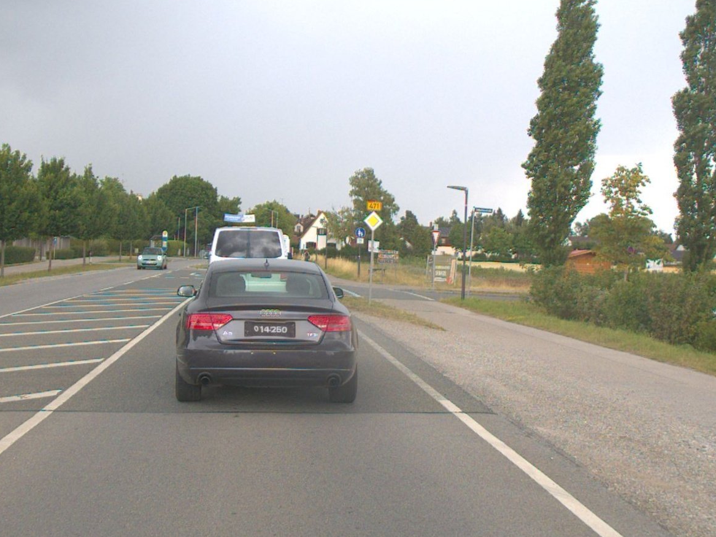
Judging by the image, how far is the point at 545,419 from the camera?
32.4ft

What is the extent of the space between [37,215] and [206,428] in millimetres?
45996

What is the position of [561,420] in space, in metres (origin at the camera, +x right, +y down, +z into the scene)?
(1.97, 1.40, 9.84)

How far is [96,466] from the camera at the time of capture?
6.86 meters

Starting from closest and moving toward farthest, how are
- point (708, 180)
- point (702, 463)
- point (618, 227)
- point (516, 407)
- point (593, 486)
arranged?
point (593, 486) < point (702, 463) < point (516, 407) < point (618, 227) < point (708, 180)

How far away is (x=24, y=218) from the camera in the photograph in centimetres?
5069

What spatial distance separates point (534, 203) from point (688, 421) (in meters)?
40.3

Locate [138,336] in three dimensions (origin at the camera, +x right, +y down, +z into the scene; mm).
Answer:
(-3746, 1106, 16689)

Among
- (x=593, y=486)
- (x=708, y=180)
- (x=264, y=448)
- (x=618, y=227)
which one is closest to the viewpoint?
(x=593, y=486)

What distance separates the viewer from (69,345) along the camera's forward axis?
14955 millimetres

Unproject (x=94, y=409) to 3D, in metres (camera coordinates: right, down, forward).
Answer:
(-2.47, 1.26, 9.16)

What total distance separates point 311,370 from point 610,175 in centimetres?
2719

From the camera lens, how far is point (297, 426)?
28.0ft

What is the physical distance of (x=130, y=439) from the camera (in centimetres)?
779

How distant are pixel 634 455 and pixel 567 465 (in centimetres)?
117

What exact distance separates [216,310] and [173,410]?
40.6 inches

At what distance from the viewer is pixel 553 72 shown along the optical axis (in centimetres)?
4890

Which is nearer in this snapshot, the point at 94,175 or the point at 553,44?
the point at 553,44

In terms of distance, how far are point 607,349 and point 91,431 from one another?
43.6 feet

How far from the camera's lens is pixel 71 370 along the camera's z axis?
39.2ft

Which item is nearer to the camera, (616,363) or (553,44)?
(616,363)

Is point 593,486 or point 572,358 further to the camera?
point 572,358

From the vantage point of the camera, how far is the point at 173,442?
302 inches
